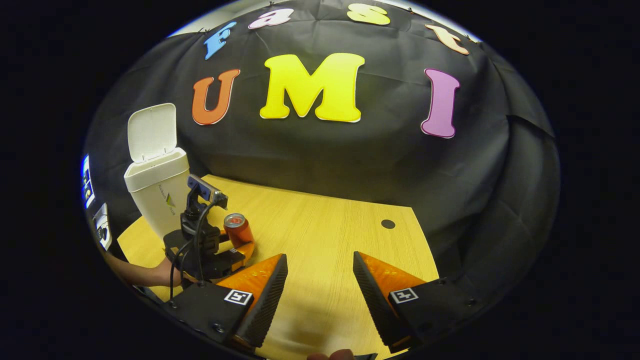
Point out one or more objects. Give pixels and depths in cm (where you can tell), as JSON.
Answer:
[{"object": "wooden table", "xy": [320, 225], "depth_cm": 50.6}, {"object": "white garbage bin", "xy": [159, 192]}, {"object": "pop can", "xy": [236, 227], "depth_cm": 28.6}]

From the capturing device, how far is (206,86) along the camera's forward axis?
465 millimetres

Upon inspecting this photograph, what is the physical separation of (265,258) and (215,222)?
9.83 inches

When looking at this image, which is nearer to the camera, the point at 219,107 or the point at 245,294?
the point at 245,294

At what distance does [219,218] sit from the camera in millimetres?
474

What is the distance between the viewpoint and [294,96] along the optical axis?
17.98 inches

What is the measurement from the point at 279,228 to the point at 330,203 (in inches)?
9.41

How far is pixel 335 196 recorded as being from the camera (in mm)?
662

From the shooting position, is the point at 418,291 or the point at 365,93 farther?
the point at 365,93

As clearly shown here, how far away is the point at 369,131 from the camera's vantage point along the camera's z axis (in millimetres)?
472

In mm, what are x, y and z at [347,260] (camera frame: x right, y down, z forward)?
(68, 224, 374)

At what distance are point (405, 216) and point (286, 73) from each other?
2.461 ft

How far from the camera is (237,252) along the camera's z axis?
26.3 cm

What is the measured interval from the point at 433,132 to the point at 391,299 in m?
0.56

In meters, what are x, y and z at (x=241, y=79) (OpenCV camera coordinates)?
(-0.320, -0.481, 0.446)

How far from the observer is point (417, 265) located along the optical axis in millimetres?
339

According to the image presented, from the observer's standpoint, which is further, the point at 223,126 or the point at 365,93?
the point at 223,126

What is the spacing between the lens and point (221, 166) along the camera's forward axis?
674 mm
